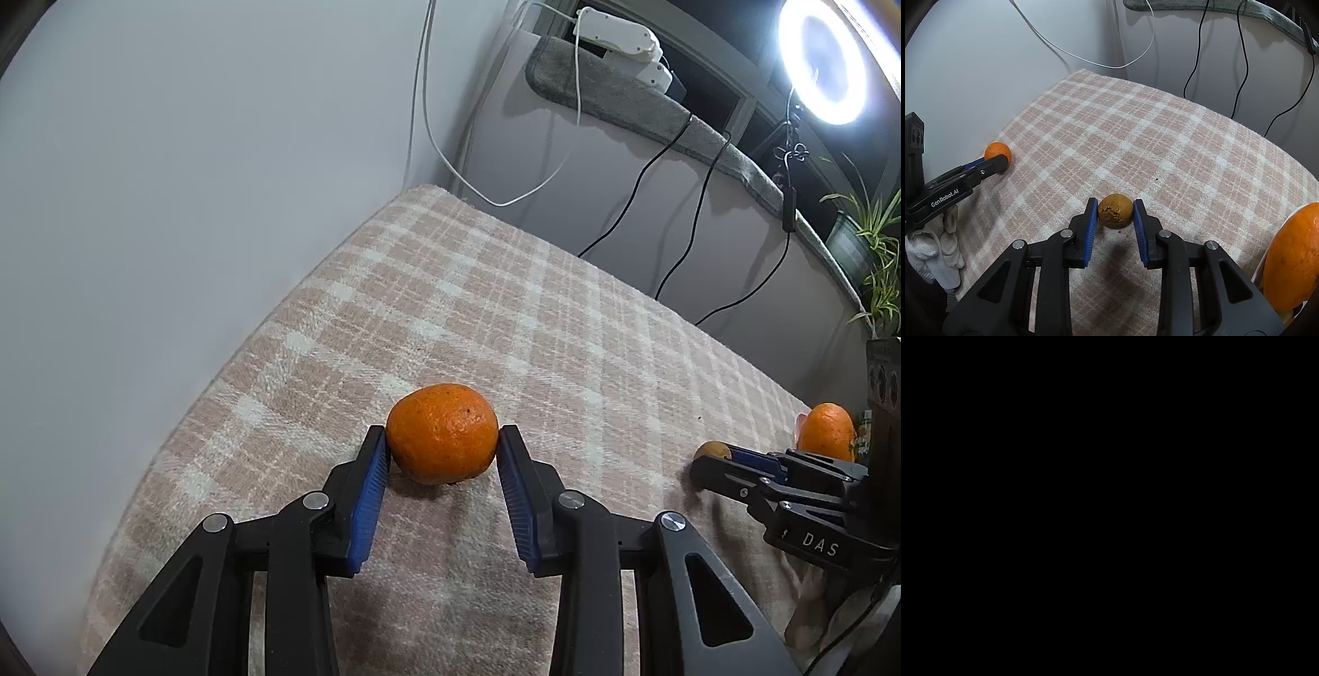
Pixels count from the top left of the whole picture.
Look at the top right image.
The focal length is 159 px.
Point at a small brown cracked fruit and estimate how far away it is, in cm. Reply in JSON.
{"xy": [1115, 211], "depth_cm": 10.6}
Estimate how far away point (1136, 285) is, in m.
0.094
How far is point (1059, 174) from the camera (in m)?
0.158
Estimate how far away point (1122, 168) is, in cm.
15.1
